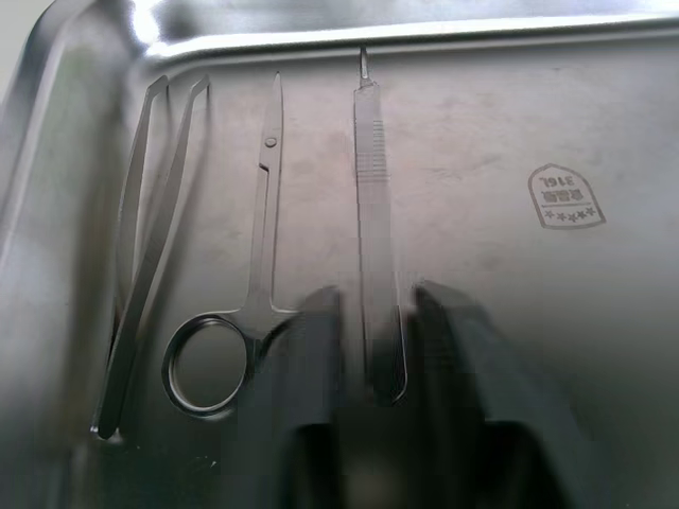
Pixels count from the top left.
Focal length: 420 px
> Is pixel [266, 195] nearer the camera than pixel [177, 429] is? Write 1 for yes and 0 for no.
0
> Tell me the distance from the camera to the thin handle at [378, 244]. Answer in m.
0.114 m
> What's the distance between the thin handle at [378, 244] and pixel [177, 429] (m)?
0.066 m
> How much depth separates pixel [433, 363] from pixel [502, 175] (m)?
0.033 m
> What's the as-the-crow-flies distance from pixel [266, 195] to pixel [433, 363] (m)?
0.066 m
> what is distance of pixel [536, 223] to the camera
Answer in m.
0.117 m
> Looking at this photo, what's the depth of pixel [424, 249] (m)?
0.114 m
